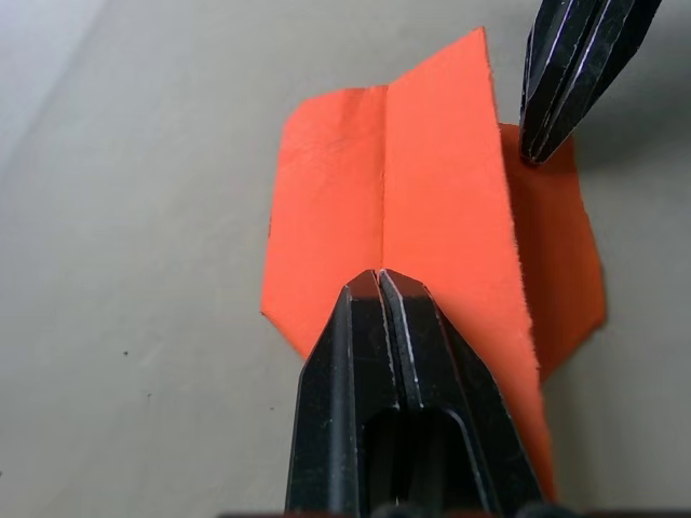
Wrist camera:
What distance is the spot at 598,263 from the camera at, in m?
0.126 metres

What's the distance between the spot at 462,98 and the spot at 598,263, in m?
0.064 metres

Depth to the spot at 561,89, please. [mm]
129 millimetres

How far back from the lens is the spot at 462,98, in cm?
11.5 centimetres

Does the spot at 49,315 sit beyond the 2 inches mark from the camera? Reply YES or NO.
YES

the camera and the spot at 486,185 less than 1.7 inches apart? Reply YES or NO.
NO

